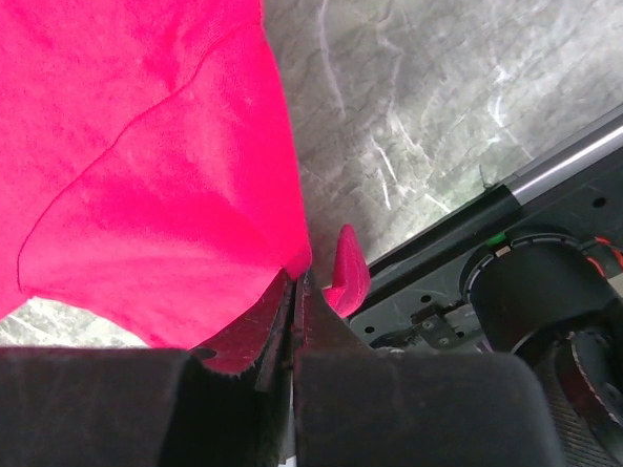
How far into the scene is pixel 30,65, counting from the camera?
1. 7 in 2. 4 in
1. 7 in
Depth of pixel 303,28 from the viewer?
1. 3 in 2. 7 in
2. 7 in
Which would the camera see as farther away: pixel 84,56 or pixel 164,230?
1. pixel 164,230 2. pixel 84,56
1. pixel 164,230
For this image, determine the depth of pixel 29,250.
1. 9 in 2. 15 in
1. 9 in
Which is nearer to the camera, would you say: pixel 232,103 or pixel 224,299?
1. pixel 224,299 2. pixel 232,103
2. pixel 232,103
